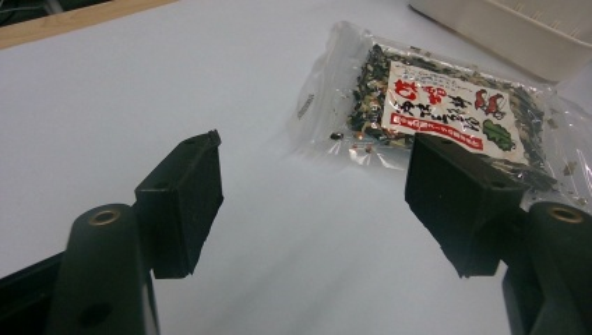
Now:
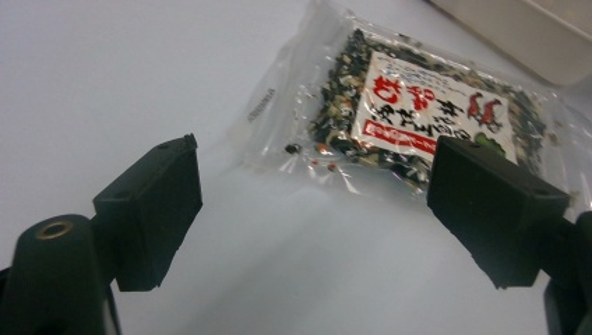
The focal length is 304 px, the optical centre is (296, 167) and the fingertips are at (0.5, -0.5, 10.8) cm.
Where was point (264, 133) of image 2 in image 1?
[311, 127]
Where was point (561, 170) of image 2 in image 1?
[560, 147]
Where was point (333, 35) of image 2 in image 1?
[356, 50]
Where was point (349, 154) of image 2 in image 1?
[382, 138]
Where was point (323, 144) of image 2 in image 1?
[360, 132]
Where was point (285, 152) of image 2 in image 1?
[330, 139]
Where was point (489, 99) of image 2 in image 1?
[492, 94]
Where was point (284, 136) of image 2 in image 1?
[328, 127]
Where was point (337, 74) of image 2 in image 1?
[364, 80]
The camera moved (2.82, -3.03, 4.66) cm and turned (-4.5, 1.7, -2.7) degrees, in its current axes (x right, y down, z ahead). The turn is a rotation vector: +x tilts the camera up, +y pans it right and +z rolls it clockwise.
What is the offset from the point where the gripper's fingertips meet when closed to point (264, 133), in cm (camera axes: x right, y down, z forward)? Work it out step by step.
Same point in image 1: (311, 127)
Lens distortion: small
Without the rotation = (311, 127) rotated by (4.5, -1.7, 2.7) degrees = (305, 103)
Shift in x = 305 - 264 = 41 px
Pixels from centre = 305 - 296 = 9 px
Depth = (focal length × move right - pixels from centre × move ahead) / shift = (304 × 2.82 - 9 × 4.66) / 41 = (857.28 - 41.94) / 41 = 815.34 / 41 = 19.9 cm
Right of the camera = (x - centre x) × depth / focal length = (264 - 296) × 19.9 / 304 = -2.1 cm
Down from the camera = (y - centre y) × depth / focal length = (133 - 167) × 19.9 / 304 = -2.2 cm
Offset = (right, down, depth) - fingertips = (-2.1, -2.2, 19.9) - (0.5, -0.5, 10.8) = (-2.6, -1.7, 9.1) cm
Between the fingers? no
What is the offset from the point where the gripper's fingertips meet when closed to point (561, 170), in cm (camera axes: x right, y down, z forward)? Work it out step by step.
Same point in image 1: (560, 147)
Lens distortion: small
Without the rotation = (560, 147) rotated by (4.5, -1.7, 2.7) degrees = (547, 136)
Shift in y = 136 - 170 = -34 px
Pixels from centre = 136 - 167 = -31 px
Depth = (focal length × move down - pixels from centre × move ahead) / shift = (304 × (-3.03) - (-31) × 4.66) / (-34) = (-921.12 - (-144.46)) / (-34) = -776.66 / (-34) = 22.8 cm
Right of the camera ≈ 20.2 cm
Down from the camera ≈ 0.2 cm
Offset = (right, down, depth) - fingertips = (20.2, 0.2, 22.8) - (0.5, -0.5, 10.8) = (19.7, 0.7, 12.0) cm
Between the fingers? no
